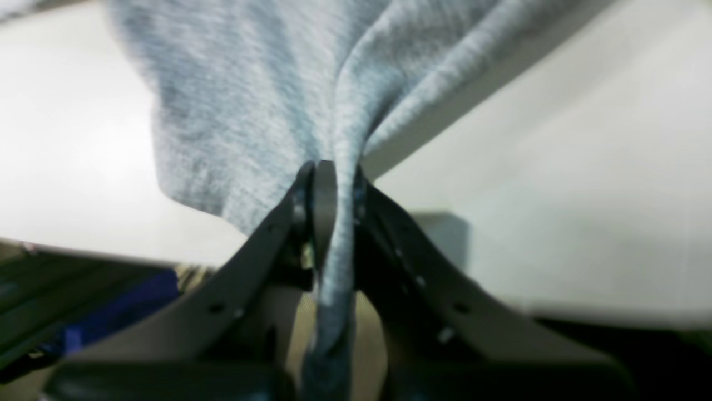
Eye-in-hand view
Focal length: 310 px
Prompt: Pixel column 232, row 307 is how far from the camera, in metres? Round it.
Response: 0.06 m.

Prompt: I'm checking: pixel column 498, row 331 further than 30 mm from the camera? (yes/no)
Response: Yes.

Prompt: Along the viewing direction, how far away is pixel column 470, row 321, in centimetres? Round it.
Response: 5 cm.

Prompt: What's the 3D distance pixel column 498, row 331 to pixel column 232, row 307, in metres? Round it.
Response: 0.05 m.

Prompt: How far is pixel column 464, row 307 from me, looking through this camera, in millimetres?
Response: 59 mm.

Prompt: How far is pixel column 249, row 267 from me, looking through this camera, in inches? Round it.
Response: 3 in.

